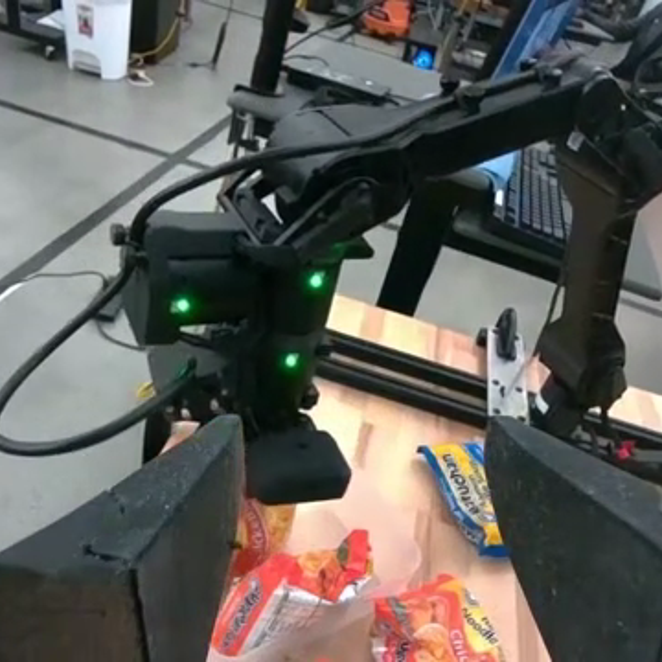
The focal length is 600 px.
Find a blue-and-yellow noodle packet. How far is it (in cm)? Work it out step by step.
Location: (451, 458)
Edge pixels: (449, 444), (472, 543)
Size in the image = sqrt((472 - 449)**2 + (543 - 444)**2) = 102 px
Actual size ~ 10.5 cm
Distance = focal length * actual size / size in the image = 600 * 10.5 / 102 = 61.8 cm
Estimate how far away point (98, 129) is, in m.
3.147
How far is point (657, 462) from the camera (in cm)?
68.3
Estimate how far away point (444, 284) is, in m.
2.478
